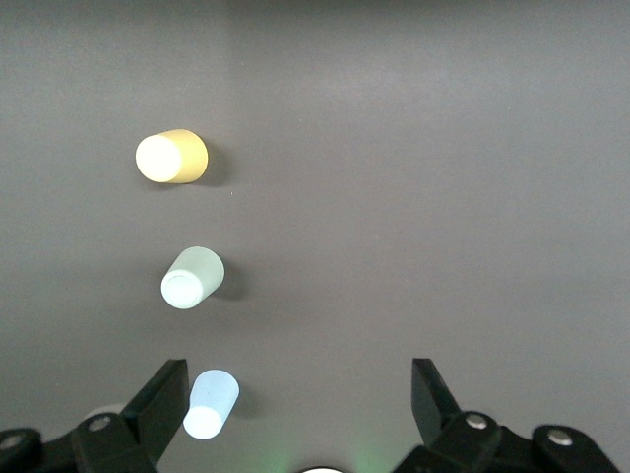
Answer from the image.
How far does the camera sit from point [467, 71]?
~20.6 inches

How far into the scene is point [220, 272], counting from the camera?
~22.8 inches

What is the depth value of point [283, 171]?
~21.8 inches

